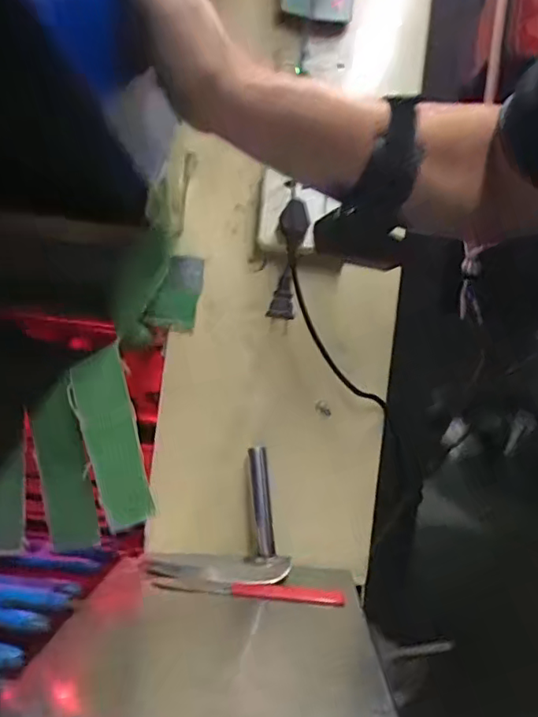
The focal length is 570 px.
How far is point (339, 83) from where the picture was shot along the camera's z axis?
62.4cm

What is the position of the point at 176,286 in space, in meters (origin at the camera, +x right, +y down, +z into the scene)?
(-0.093, -0.073, 0.578)

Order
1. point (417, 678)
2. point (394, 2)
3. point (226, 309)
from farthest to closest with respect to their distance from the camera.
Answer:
point (417, 678) → point (394, 2) → point (226, 309)

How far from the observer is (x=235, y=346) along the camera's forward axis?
56.8cm

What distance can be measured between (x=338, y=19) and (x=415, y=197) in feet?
1.101

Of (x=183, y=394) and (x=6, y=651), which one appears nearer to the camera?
(x=6, y=651)

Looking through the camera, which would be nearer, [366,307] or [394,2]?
[366,307]

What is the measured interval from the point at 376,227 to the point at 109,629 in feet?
1.269

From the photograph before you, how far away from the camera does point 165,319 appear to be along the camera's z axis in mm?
572

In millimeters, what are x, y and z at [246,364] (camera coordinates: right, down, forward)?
(-22, 6, 575)

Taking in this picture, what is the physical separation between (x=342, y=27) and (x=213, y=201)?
0.244 meters

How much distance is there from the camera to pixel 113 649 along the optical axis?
0.473 metres

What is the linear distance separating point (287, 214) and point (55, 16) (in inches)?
10.11

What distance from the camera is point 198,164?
56.7 cm

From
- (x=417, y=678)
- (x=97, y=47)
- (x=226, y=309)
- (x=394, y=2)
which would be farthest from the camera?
(x=417, y=678)

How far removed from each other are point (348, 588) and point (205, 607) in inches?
5.90

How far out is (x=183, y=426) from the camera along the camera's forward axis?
0.593 m

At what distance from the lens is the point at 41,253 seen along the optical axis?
1.931 ft

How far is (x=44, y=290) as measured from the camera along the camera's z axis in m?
0.608

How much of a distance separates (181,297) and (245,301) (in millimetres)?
63

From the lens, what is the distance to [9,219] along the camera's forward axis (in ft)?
1.915

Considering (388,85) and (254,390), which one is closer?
(254,390)

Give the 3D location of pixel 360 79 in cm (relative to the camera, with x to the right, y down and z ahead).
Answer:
(10.3, -31.5, 64.6)
